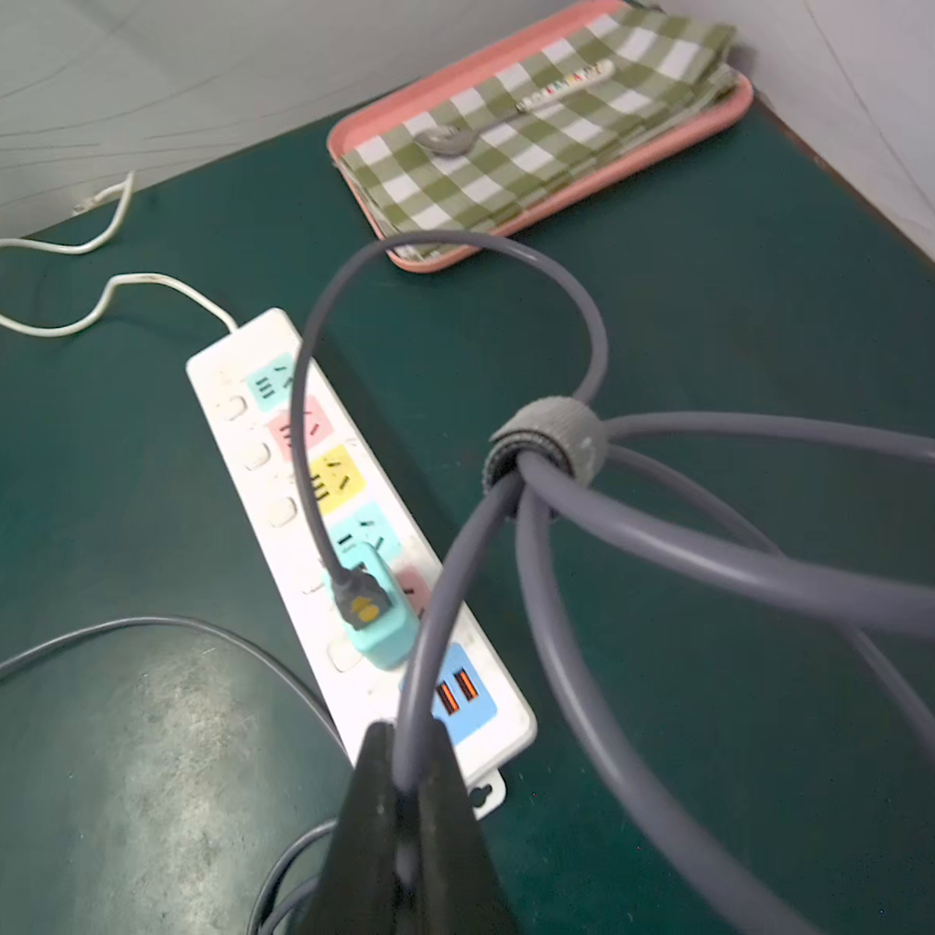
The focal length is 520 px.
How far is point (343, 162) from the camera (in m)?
0.48
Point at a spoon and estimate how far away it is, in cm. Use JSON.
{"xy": [449, 141], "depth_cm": 46.4}
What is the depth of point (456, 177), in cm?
44.8
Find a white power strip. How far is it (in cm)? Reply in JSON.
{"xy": [241, 372], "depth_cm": 36.0}
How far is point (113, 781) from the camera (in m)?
0.28
